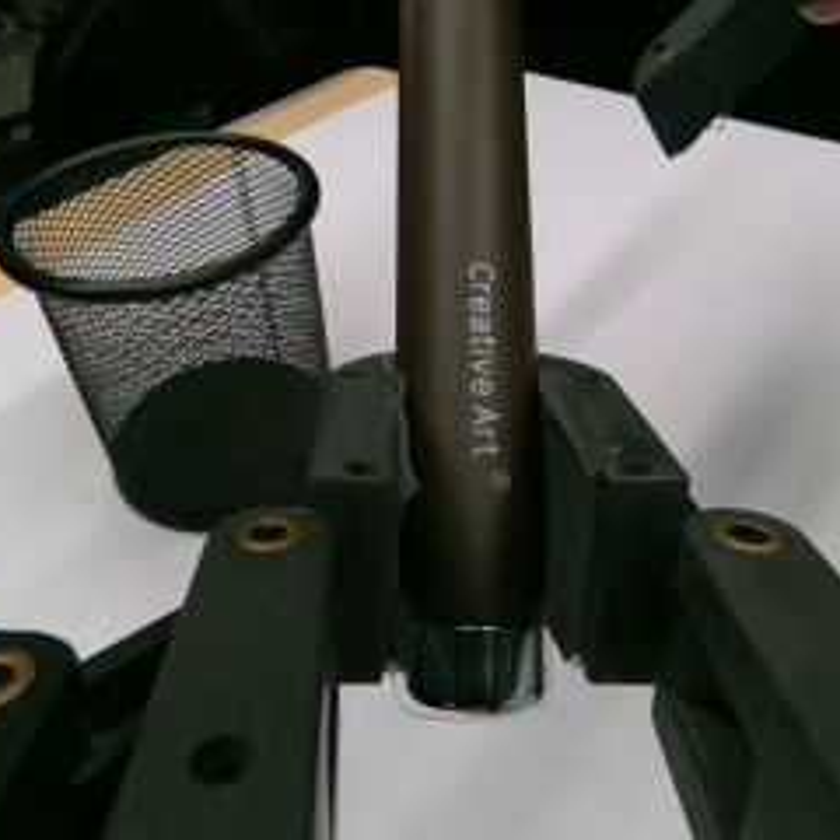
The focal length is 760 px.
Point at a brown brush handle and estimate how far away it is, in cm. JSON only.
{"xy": [463, 316], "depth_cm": 9.0}
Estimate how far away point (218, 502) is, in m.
0.248
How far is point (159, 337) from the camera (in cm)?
19.8
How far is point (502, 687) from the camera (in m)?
0.088
